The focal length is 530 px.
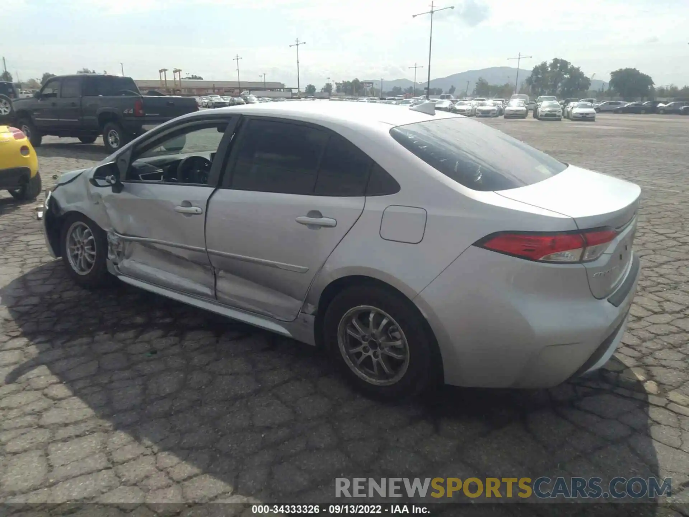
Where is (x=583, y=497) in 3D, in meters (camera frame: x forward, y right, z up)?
(2.38, 1.07, -1.07)

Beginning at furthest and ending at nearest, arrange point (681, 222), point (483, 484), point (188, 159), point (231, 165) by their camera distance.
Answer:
point (681, 222)
point (188, 159)
point (231, 165)
point (483, 484)

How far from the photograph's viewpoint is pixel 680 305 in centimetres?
432

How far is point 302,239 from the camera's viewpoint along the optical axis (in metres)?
3.11

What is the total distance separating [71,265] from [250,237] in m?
2.26

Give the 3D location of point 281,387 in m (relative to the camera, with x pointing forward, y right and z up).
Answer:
(3.24, -0.38, -0.78)

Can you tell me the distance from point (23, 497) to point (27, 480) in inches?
4.5

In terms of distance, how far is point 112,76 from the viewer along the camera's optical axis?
1429cm

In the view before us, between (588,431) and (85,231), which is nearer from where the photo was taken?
(588,431)

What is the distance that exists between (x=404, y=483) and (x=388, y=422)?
452 millimetres

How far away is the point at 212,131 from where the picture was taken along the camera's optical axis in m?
3.79

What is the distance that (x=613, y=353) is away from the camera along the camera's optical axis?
291 cm

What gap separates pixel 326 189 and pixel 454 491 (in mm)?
1712

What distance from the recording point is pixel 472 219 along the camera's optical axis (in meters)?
2.58

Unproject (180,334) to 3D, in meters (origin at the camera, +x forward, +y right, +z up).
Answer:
(3.94, -1.21, -0.56)

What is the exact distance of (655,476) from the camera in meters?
2.49

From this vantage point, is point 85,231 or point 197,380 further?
point 85,231

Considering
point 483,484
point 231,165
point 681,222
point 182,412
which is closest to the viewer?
point 483,484

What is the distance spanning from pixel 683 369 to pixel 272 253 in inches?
106

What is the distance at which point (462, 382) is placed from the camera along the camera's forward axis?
109 inches

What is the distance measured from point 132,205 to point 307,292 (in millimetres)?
1759

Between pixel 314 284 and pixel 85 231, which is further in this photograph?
pixel 85 231

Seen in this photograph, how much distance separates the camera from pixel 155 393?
3180 mm
